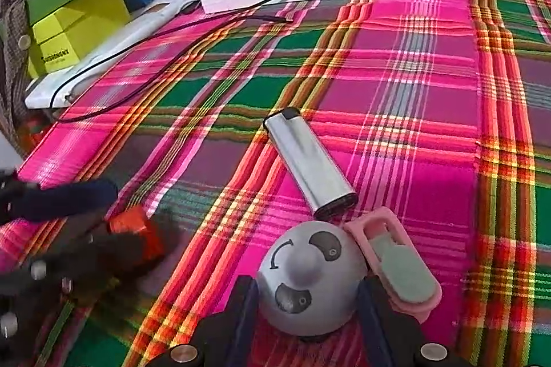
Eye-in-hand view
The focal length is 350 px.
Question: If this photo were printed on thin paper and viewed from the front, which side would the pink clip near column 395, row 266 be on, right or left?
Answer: right

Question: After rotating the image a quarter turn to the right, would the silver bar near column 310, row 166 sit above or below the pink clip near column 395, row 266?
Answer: above

